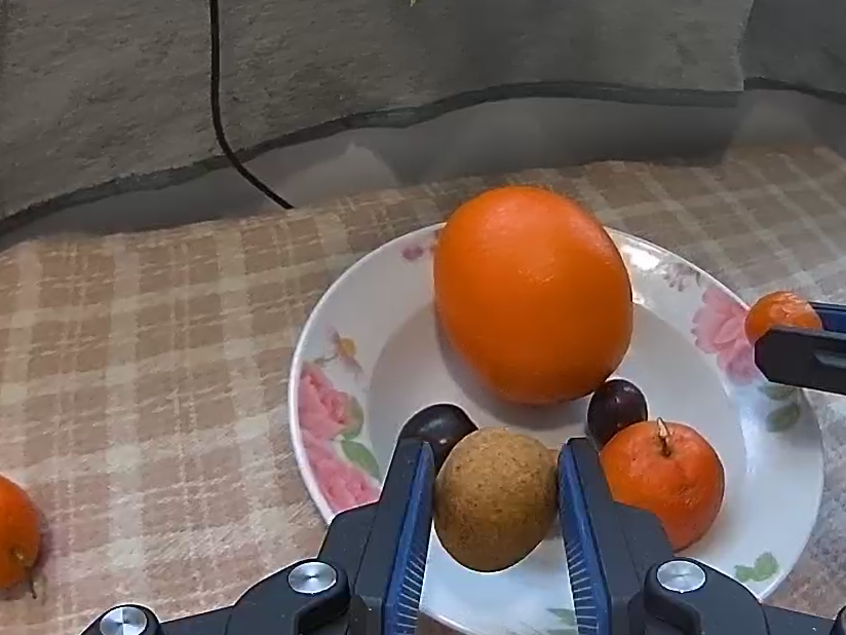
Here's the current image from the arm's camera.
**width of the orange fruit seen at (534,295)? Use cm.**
Roughly 6.5 centimeters.

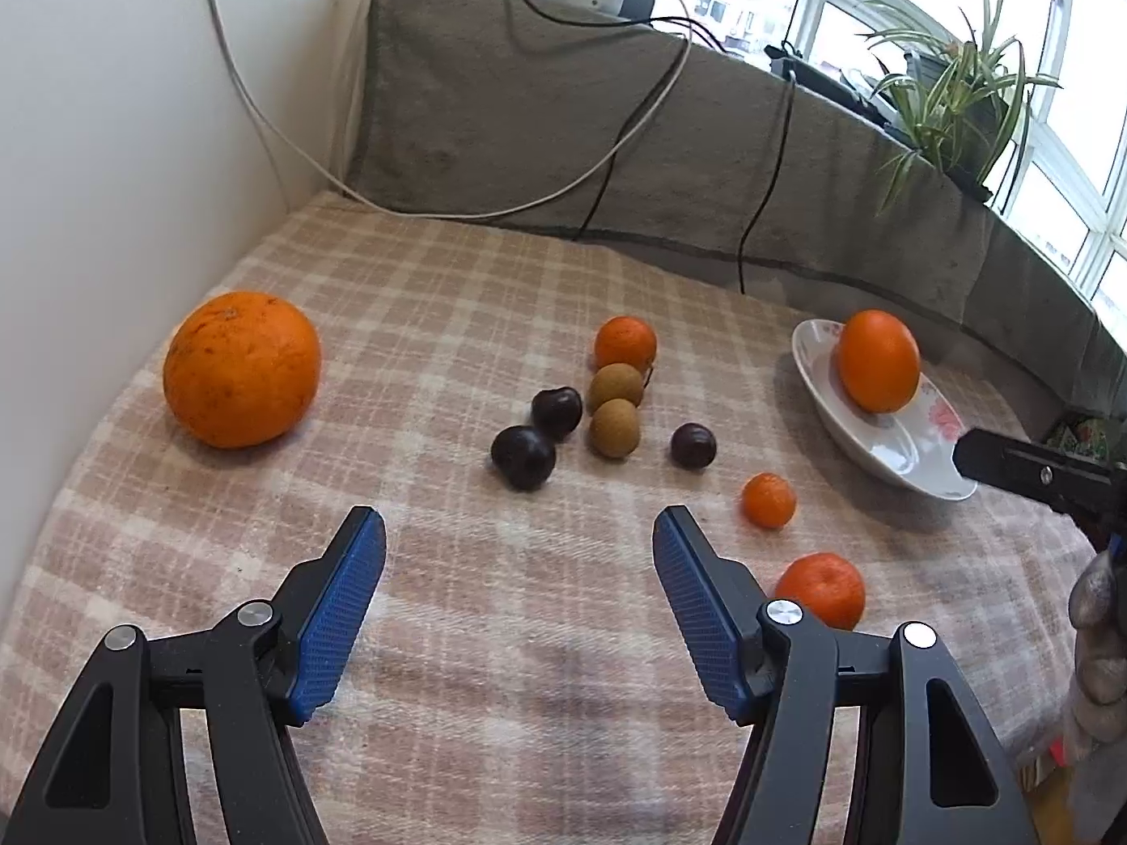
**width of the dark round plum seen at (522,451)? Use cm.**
Roughly 2.8 centimeters.

